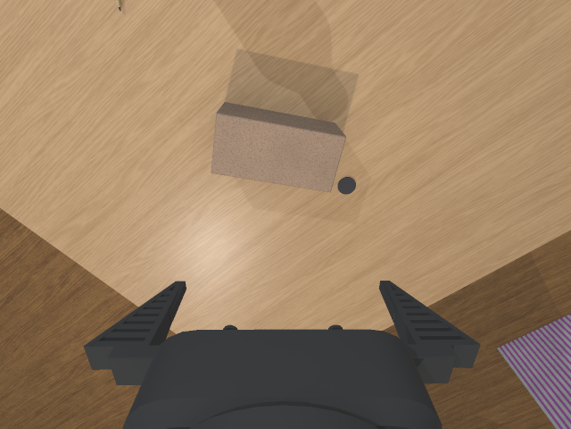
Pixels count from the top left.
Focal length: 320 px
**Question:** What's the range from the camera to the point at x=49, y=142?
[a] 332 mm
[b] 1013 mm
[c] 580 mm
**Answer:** a

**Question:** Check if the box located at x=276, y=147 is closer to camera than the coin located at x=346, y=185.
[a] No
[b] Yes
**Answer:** b

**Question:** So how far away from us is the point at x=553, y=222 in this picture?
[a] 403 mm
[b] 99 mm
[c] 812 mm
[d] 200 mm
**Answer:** a

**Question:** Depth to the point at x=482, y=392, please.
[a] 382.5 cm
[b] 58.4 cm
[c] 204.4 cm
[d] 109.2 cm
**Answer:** c

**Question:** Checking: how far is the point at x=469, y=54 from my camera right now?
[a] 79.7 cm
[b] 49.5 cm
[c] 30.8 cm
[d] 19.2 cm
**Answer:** c

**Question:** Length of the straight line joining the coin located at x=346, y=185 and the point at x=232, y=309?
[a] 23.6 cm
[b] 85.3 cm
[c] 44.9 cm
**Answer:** a

